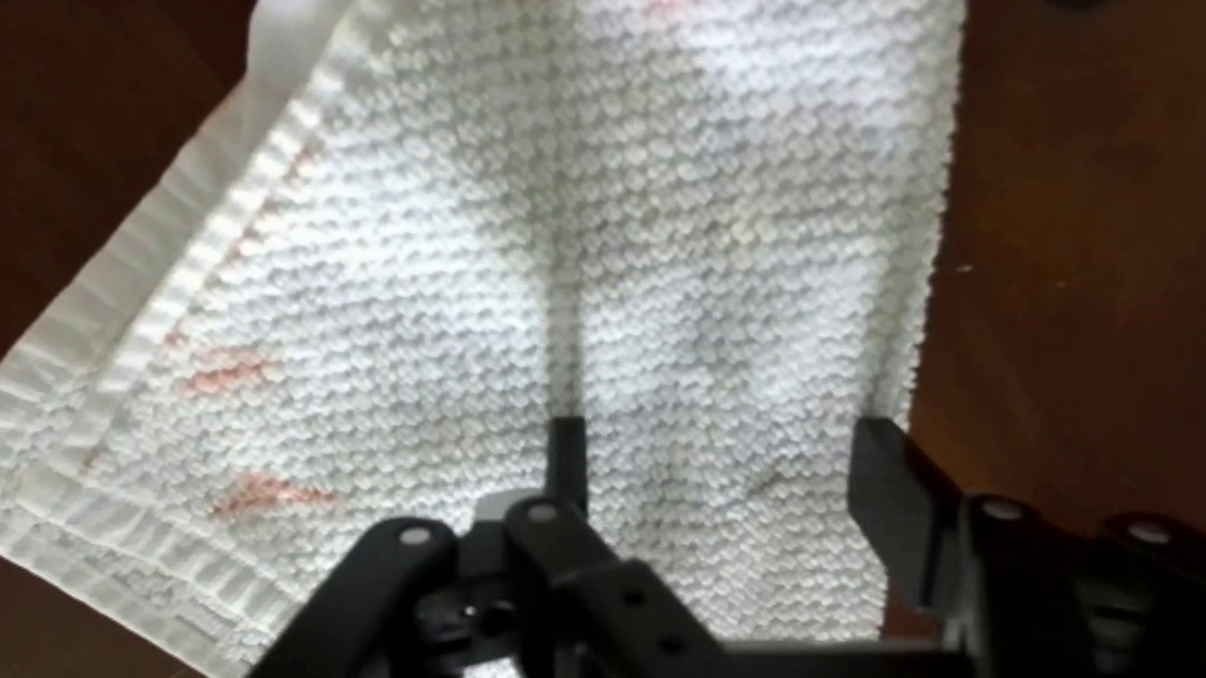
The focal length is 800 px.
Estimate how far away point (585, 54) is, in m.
0.141
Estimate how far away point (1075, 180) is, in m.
0.162
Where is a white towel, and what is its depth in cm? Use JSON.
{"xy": [578, 204], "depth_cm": 15.0}
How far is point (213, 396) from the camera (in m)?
0.162
